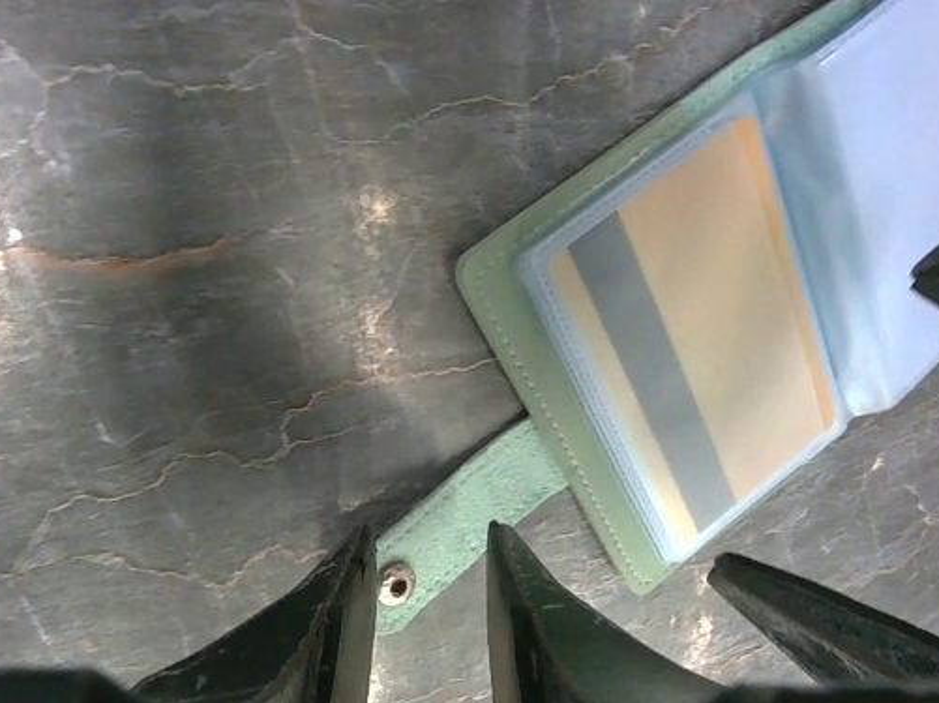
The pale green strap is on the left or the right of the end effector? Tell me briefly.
Right, as far as I can tell.
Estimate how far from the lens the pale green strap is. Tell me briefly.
0.169 m or so.
